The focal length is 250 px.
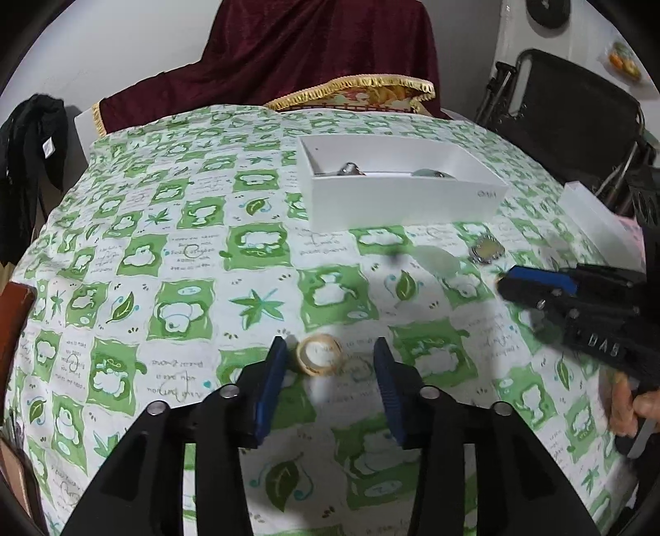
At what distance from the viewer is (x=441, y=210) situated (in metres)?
0.19

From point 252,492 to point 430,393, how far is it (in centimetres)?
8.6

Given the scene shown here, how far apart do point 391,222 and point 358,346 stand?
10.9 cm

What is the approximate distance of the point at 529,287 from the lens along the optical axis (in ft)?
0.42

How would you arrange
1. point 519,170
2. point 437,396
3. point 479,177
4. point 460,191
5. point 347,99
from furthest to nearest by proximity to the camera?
point 347,99 > point 519,170 > point 479,177 > point 460,191 > point 437,396

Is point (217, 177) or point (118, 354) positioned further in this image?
point (217, 177)

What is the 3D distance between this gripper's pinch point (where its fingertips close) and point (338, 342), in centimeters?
0.5

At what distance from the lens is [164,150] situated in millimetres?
301

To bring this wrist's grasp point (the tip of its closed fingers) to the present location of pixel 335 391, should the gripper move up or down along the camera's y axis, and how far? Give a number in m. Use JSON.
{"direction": "down", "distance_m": 0.018}

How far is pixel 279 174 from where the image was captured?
23.8cm

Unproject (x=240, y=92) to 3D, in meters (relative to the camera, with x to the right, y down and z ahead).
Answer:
(-0.168, -0.350, 0.354)

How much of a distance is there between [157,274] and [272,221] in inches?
3.76

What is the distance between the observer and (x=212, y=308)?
0.449 feet

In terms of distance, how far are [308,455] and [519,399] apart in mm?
121

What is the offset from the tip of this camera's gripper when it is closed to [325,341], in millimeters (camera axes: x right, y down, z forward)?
(-2, -3, 0)

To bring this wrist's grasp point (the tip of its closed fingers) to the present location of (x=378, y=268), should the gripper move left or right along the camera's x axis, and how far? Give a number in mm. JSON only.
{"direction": "right", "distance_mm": 32}

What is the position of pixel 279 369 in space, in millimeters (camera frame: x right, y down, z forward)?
(-21, 36, 98)

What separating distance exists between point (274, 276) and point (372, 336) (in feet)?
0.23

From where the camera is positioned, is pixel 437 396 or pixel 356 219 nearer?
pixel 437 396

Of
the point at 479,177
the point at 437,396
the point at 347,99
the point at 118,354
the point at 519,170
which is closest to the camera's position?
the point at 437,396

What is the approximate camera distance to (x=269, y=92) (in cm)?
38.1

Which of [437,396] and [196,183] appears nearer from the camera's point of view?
[437,396]

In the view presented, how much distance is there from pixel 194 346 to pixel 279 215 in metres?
0.12

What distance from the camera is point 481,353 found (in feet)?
0.42

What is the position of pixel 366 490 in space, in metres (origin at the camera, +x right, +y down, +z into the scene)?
(0.015, 0.090, 0.081)

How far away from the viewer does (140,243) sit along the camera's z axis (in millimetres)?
165

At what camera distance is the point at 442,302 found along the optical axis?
15.2cm
